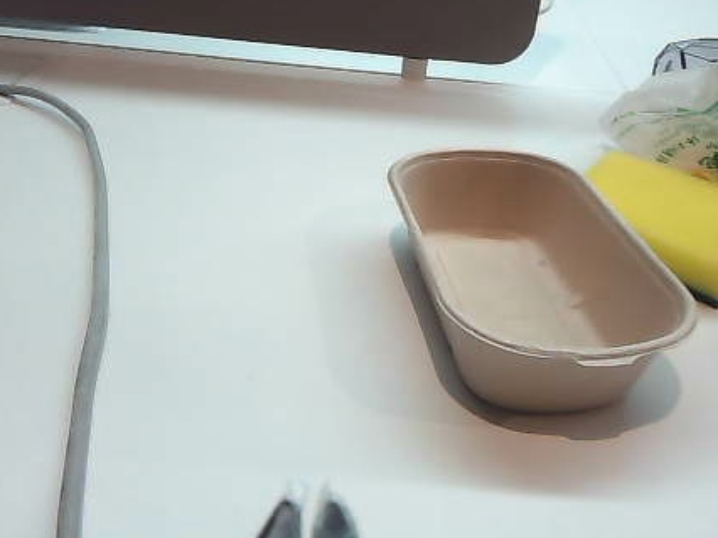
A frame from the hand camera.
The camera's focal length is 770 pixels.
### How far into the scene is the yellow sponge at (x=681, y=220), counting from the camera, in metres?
0.429m

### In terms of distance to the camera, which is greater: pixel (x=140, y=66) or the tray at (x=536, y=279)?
pixel (x=140, y=66)

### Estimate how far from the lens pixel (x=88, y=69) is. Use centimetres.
64.0cm

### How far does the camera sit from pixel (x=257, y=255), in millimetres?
431mm

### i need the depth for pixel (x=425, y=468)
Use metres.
0.313m

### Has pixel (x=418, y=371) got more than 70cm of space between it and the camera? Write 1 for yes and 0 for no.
0

